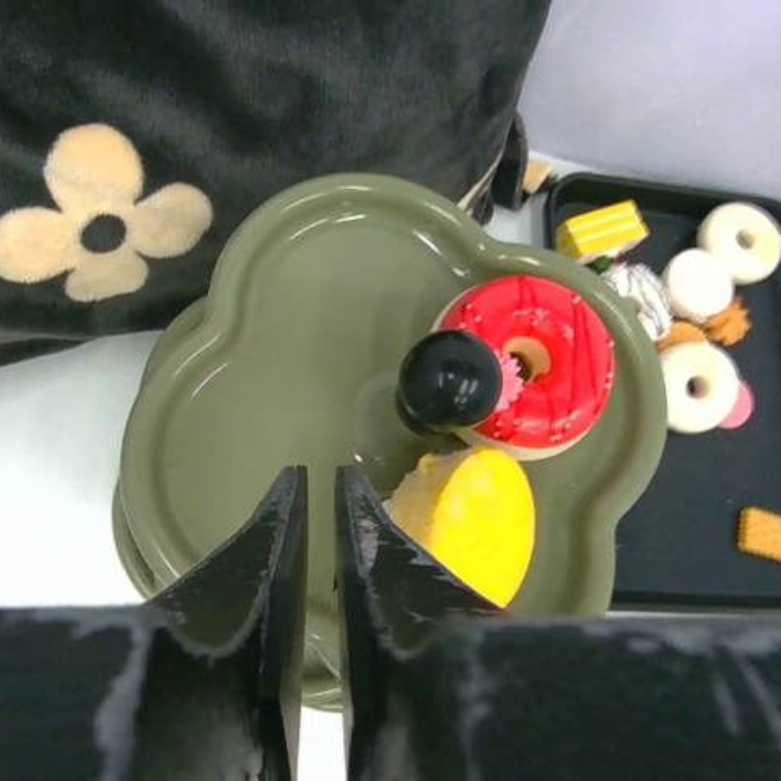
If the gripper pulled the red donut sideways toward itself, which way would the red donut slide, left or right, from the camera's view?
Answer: left
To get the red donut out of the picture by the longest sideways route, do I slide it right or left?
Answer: left
